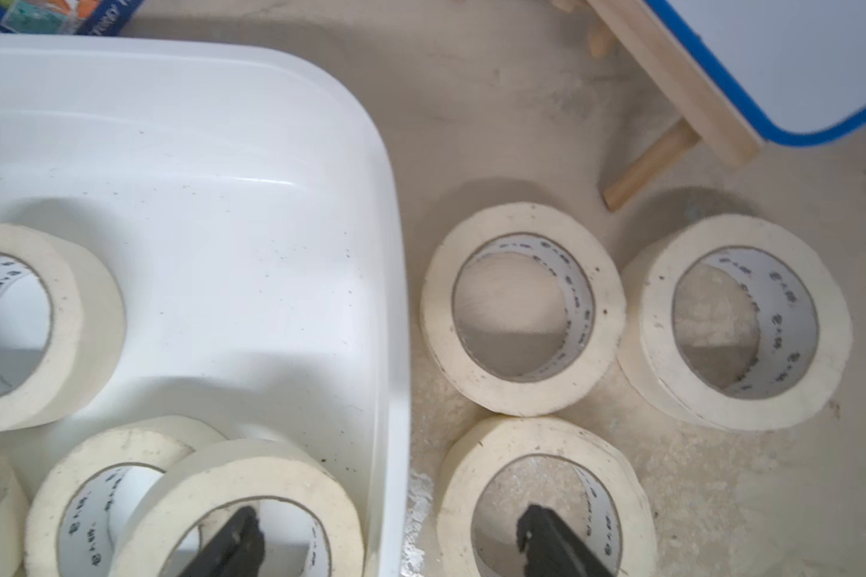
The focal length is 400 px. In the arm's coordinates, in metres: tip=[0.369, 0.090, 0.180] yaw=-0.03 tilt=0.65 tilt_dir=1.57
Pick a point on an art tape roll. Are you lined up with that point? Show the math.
Art tape roll: at (787, 382)
Going straight down, the gripper lands at: (400, 473)
Error right in the picture ~ 0.215 m
Error up in the picture ~ 0.038 m
Picture right, in the arm's axes = (cos(yaw), sin(yaw)) = (cos(-0.03), sin(-0.03)) = (1.000, -0.030)
Picture up, in the arm's axes = (-sin(yaw), cos(yaw)) = (0.030, 1.000)
Move = error right * picture right + error up * picture up = 0.215 * (1.000, -0.030) + 0.038 * (0.030, 1.000) = (0.216, 0.032) m
Target = tip + move = (0.369, 0.090) + (0.216, 0.032) = (0.585, 0.122) m
Distance to move = sqrt(0.216**2 + 0.032**2) = 0.218 m
Lined up (within 0.02 m)? 0.218 >= 0.02, so no
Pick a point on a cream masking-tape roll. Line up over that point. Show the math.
Cream masking-tape roll: at (538, 232)
Going straight down, the gripper lands at: (400, 473)
Error right in the picture ~ 0.080 m
Error up in the picture ~ 0.117 m
Picture right, in the arm's axes = (cos(yaw), sin(yaw)) = (cos(-0.03), sin(-0.03)) = (1.000, -0.030)
Picture up, in the arm's axes = (-sin(yaw), cos(yaw)) = (0.030, 1.000)
Move = error right * picture right + error up * picture up = 0.080 * (1.000, -0.030) + 0.117 * (0.030, 1.000) = (0.084, 0.115) m
Target = tip + move = (0.369, 0.090) + (0.084, 0.115) = (0.453, 0.205) m
Distance to move = sqrt(0.084**2 + 0.115**2) = 0.142 m
Lined up before the move (within 0.02 m)? 0.142 >= 0.02, so no
